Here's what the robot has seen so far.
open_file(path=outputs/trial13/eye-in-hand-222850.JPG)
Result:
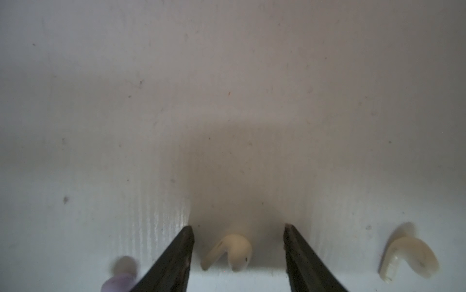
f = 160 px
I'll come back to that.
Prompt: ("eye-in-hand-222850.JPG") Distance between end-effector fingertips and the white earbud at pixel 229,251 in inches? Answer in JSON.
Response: {"estimate_in": 0.6}

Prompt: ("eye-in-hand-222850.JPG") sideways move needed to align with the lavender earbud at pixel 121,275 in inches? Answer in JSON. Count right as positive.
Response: {"right_in": -2.6}

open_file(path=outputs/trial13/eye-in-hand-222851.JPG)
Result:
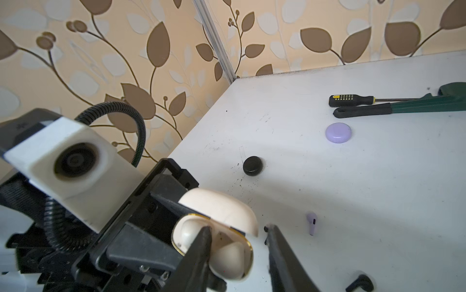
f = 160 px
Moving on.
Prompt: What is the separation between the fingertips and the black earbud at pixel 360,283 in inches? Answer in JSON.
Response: {"estimate_in": 8.9}

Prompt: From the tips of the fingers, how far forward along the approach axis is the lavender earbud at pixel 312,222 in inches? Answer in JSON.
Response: {"estimate_in": 4.9}

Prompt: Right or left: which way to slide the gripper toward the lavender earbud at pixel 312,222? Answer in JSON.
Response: {"estimate": "right"}

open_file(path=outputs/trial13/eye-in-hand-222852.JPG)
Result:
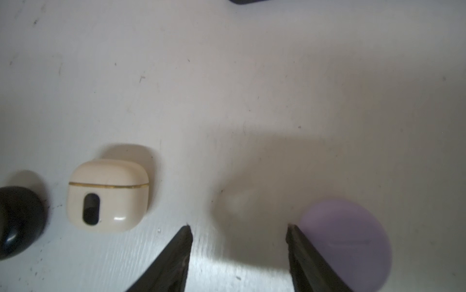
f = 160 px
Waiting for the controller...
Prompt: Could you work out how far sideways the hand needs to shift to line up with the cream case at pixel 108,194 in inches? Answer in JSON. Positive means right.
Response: {"right_in": -3.2}

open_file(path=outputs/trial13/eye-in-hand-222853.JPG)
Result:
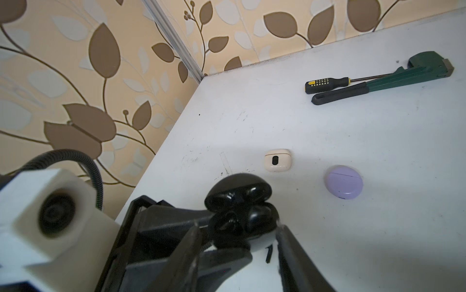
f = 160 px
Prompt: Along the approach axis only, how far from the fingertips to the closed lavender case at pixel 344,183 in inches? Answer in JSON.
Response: {"estimate_in": 5.4}

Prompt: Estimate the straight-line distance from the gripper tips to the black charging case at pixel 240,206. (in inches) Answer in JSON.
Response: {"estimate_in": 0.8}

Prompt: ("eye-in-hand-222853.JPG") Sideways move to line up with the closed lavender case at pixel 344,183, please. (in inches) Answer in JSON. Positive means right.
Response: {"right_in": 6.5}

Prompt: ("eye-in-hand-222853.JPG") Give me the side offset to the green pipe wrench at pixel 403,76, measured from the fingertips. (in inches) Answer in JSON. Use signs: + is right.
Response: {"right_in": 12.6}

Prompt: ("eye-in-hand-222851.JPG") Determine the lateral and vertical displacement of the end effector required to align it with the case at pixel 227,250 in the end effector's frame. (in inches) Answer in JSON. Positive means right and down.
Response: {"right_in": -0.2, "down_in": 0.2}

